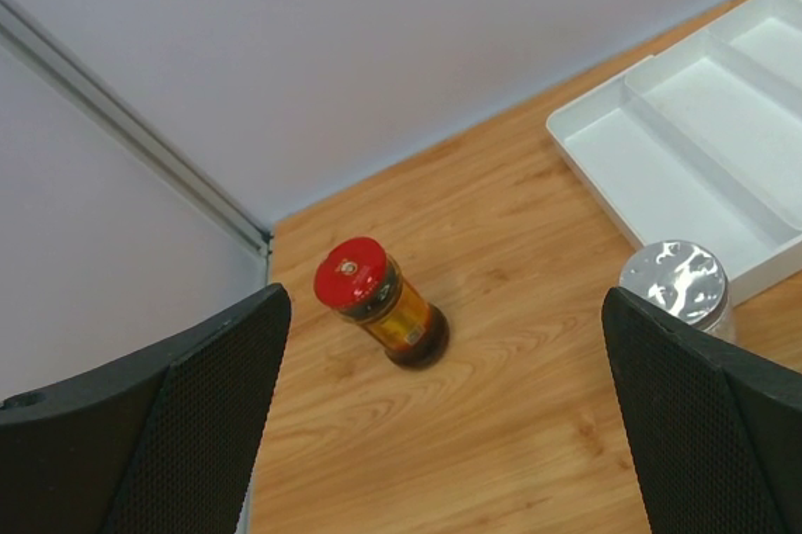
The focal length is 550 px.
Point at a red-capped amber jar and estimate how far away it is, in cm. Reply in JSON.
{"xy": [358, 283], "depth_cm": 43.0}
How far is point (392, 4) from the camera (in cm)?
60.5
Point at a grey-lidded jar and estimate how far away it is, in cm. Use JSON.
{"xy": [676, 276], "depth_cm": 30.0}
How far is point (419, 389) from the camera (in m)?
0.507
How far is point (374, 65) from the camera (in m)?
0.652
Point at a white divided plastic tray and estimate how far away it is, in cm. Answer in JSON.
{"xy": [742, 142], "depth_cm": 50.6}
